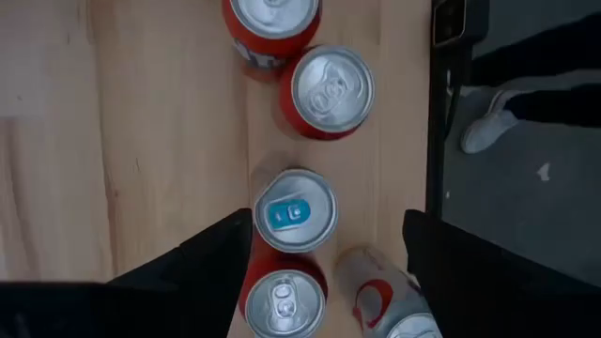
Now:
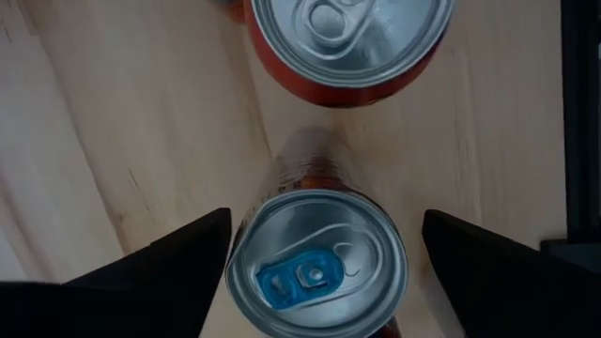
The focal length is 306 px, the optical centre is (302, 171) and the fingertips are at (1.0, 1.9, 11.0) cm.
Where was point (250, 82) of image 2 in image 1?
[244, 112]
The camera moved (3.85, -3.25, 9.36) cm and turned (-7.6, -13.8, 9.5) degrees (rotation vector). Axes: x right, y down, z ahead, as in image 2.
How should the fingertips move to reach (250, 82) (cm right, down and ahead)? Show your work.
Match in image 1: (244, 112)
Lens distortion: small
Without the rotation = (244, 112) rotated by (7.6, 13.8, -9.5) degrees = (305, 75)
Disparity in x = 305 - 250 = 55 px
Pixels from centre = 305 - 302 = 3 px
Depth = (focal length * move right - pixels from centre * move ahead) / disparity = (306 * 3.85 - 3 * 9.36) / 55 = (1178.1 - 28.08) / 55 = 1150.02 / 55 = 20.9 cm
Right of the camera = (x - centre x) * depth / focal length = (250 - 302) * 20.9 / 306 = -3.6 cm
Down from the camera = (y - centre y) * depth / focal length = (82 - 171) * 20.9 / 306 = -6.1 cm
Offset = (right, down, depth) - fingertips = (-3.6, -6.1, 20.9) - (1.0, 1.9, 11.0) = (-4.6, -8.0, 9.9) cm
Would closing now pinch that exact spot? no
